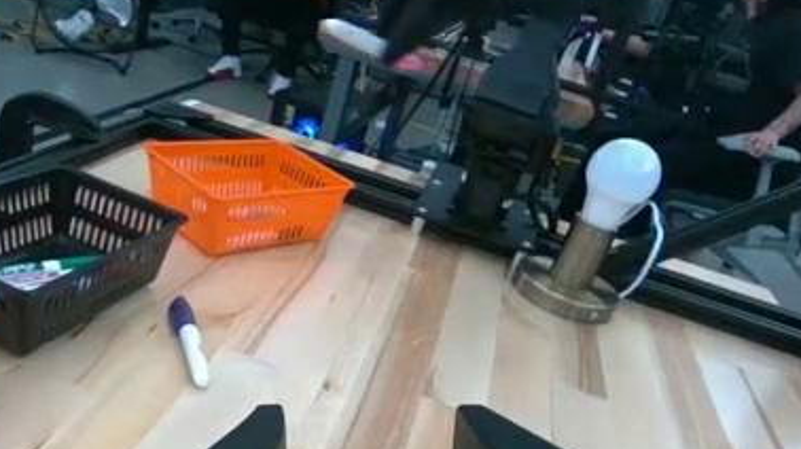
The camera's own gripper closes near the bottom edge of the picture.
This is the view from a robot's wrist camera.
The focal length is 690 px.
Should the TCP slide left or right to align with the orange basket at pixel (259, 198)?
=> Hmm, left.
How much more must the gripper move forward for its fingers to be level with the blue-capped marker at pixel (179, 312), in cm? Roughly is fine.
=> 33 centimetres ahead.
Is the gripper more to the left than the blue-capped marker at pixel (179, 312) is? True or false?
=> false
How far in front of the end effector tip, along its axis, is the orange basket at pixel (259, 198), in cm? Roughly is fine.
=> Something like 44 centimetres.
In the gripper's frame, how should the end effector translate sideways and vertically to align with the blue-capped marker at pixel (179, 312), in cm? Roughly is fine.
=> Move the gripper 10 centimetres to the left and 9 centimetres down.
